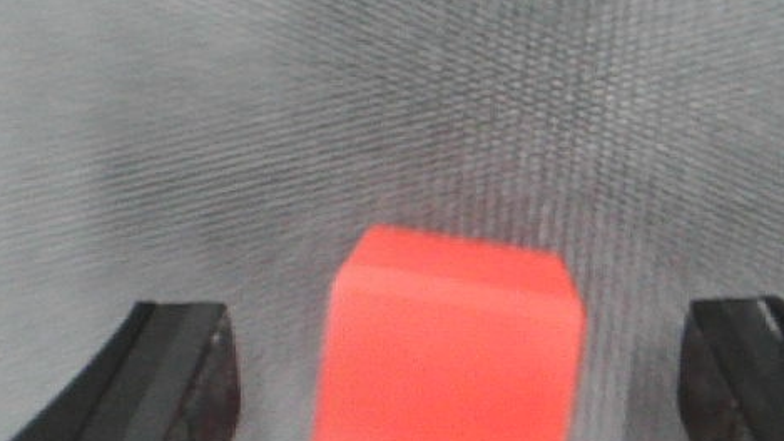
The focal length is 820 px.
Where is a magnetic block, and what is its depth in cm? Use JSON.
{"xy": [455, 336], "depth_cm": 10.3}
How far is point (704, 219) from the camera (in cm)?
13.6
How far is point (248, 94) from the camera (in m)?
0.135
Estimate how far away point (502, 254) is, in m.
0.128
